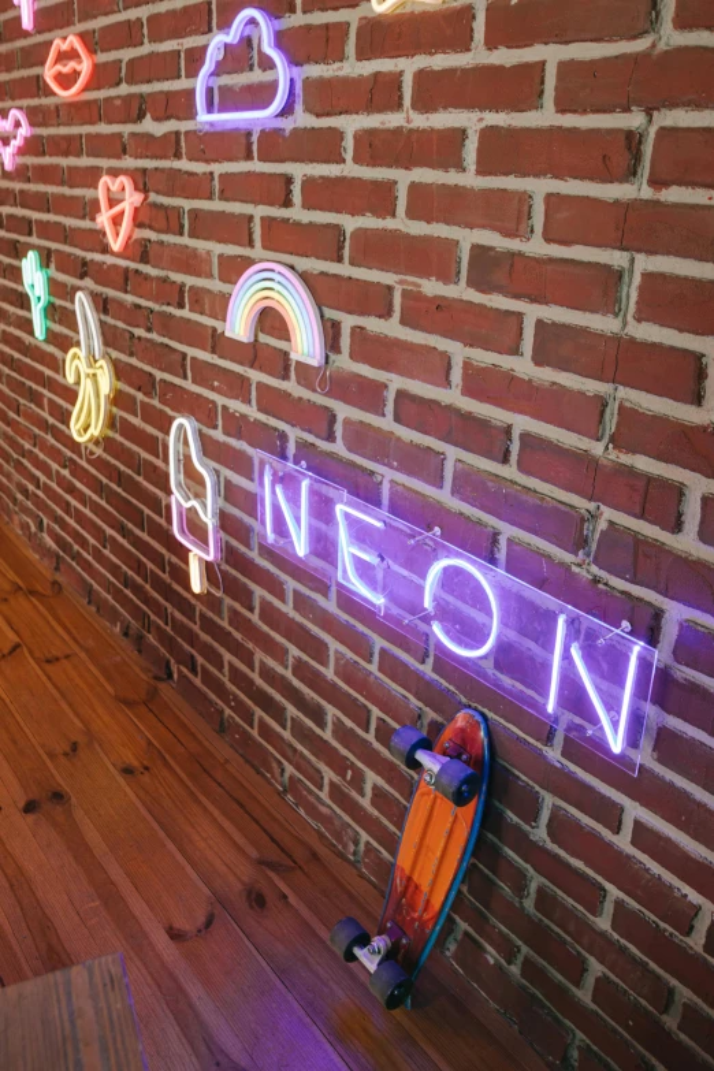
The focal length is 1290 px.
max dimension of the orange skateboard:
0.46 metres
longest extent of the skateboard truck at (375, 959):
0.16 metres
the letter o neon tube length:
0.16 metres
